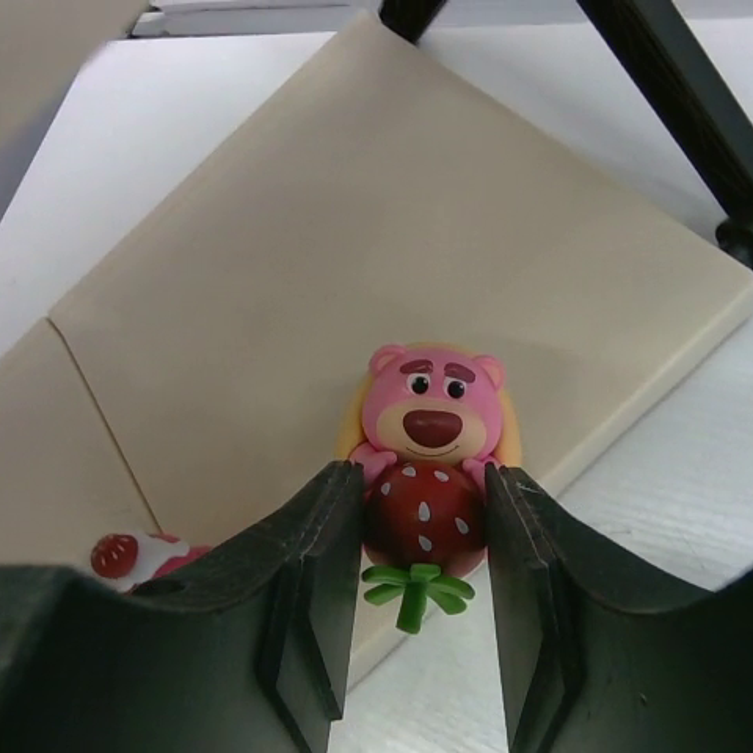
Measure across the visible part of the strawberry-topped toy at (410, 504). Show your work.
Physical size ≈ 6.8 cm
Endpoints: (375, 603), (465, 350)
Size in the image = √((465 - 375)² + (603 - 350)²) = 269 px
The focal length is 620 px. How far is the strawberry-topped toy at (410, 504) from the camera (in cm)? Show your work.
Distance from the camera = focal length · physical size / size in the image = 620 · 6.8 / 269 = 15.7 cm
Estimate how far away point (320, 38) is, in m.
0.355
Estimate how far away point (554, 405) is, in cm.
21.6
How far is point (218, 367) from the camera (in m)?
0.269
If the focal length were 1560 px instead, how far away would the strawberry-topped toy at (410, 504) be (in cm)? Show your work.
Distance from the camera = focal length · physical size / size in the image = 1560 · 6.8 / 269 = 39.4 cm
